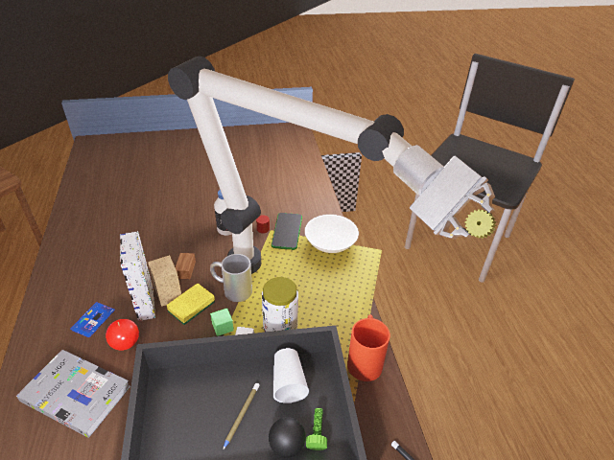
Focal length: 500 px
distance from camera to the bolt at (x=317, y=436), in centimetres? 88
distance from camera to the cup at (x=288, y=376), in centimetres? 94
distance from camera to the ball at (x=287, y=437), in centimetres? 86
